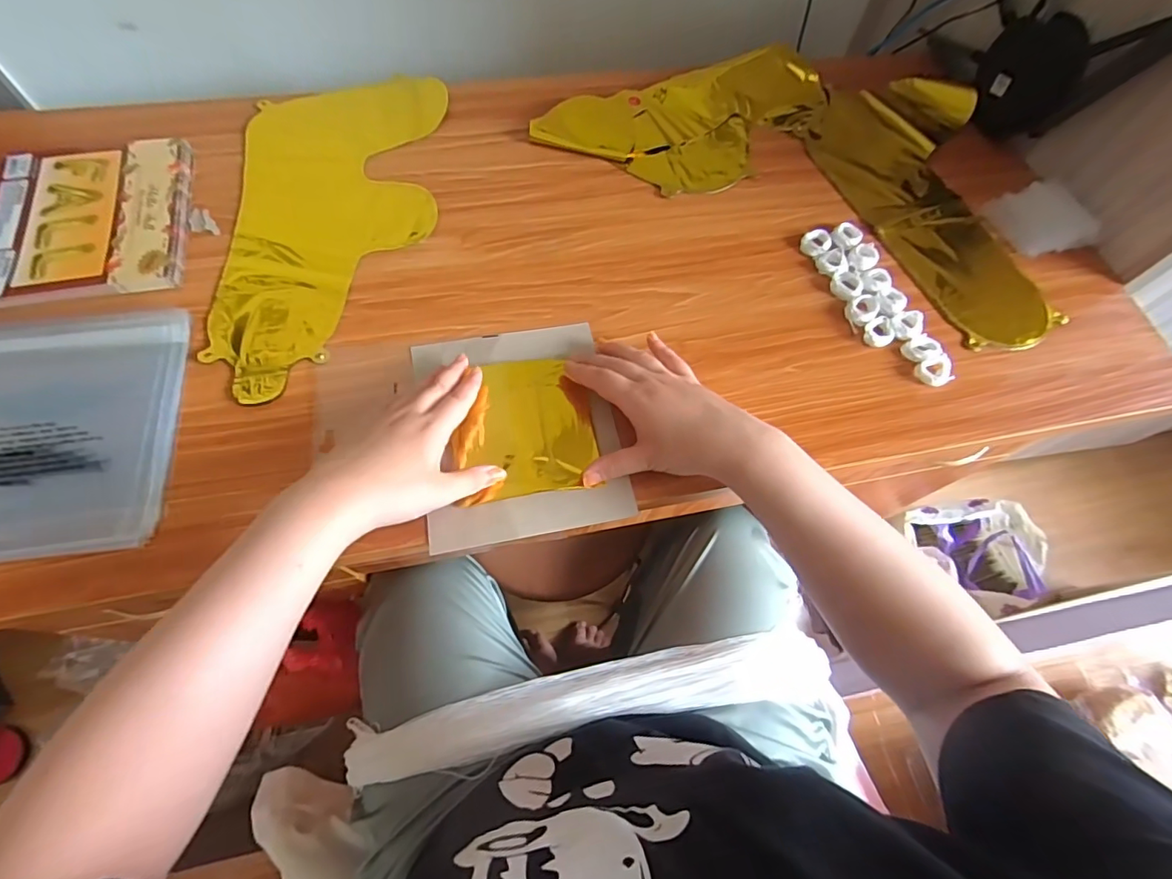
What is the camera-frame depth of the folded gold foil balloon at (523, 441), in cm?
44.3
